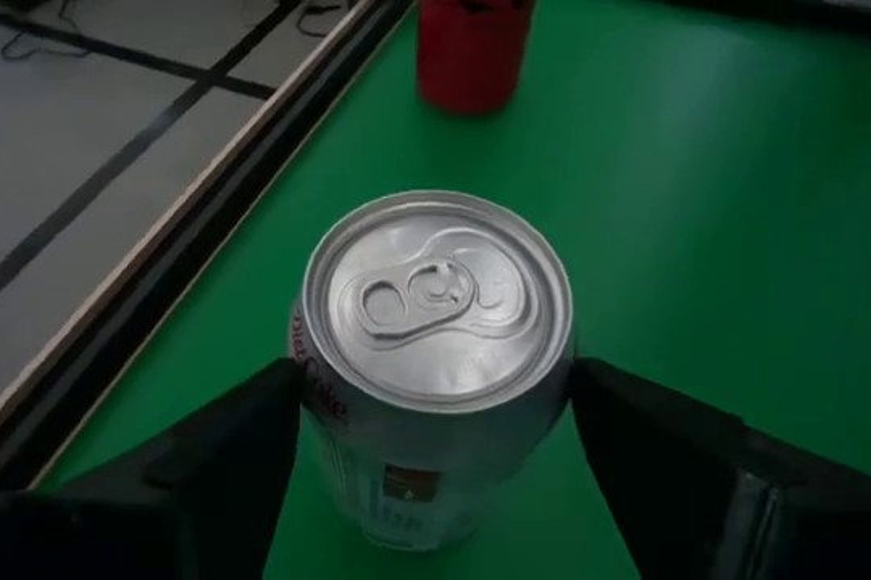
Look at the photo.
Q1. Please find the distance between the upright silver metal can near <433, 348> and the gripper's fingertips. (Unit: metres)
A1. 0.016 m.

